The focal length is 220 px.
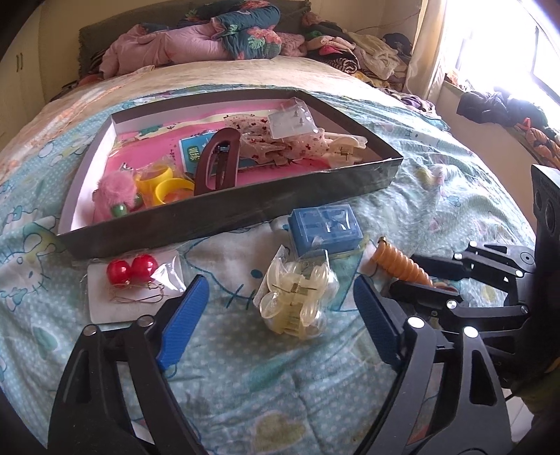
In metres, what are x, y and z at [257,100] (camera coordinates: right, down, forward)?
(-0.034, -0.191, 0.297)

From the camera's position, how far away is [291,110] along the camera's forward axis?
201mm

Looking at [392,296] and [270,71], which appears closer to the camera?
[392,296]

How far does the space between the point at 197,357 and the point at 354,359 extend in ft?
0.285

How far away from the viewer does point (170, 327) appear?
0.066 meters

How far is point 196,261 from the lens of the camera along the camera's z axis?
0.125 metres

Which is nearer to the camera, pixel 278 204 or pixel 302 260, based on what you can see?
pixel 302 260

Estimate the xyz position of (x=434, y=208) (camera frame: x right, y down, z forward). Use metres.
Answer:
(0.164, -0.016, 0.186)

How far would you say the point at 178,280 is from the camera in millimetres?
114

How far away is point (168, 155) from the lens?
18.0cm

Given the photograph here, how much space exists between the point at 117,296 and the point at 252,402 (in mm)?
96

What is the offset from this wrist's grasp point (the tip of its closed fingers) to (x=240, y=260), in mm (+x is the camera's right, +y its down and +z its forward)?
(-24, -12, 0)

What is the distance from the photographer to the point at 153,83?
1.525 ft

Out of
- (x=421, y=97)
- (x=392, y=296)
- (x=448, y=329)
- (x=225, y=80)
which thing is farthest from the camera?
(x=421, y=97)

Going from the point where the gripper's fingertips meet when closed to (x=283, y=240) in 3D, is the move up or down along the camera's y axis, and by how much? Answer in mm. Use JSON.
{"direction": "up", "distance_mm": 23}

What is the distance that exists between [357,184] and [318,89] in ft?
1.537

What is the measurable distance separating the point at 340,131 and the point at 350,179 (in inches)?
5.22

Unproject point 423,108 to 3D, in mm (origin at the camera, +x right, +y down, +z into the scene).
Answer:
(1012, -805, 1105)

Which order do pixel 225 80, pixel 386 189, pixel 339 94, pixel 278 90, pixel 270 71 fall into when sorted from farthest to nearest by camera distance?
pixel 270 71 > pixel 339 94 > pixel 225 80 > pixel 278 90 > pixel 386 189

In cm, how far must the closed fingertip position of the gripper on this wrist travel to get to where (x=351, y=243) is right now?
5.1

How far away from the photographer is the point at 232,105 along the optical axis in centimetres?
28.4

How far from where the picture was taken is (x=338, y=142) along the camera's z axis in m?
0.197

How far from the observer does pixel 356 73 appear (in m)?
1.282

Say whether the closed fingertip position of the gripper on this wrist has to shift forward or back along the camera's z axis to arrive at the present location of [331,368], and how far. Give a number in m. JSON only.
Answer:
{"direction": "back", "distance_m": 0.034}

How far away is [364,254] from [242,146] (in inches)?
5.16

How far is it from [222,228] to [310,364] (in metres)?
0.099

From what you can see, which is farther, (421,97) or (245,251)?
(421,97)
